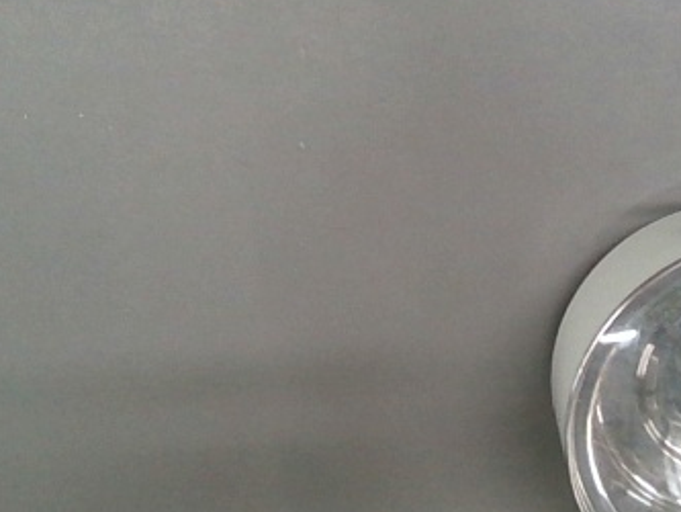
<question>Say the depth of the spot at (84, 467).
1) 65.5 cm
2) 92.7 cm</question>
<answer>1</answer>
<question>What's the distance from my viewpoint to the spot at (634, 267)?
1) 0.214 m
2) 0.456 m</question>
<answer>2</answer>
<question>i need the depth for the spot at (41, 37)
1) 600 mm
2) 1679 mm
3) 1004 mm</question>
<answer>1</answer>
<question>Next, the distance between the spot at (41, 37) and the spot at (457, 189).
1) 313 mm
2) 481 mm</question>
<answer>1</answer>
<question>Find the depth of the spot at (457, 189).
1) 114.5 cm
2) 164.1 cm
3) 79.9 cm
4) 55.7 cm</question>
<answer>4</answer>
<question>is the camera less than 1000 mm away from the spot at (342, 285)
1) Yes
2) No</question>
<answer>1</answer>
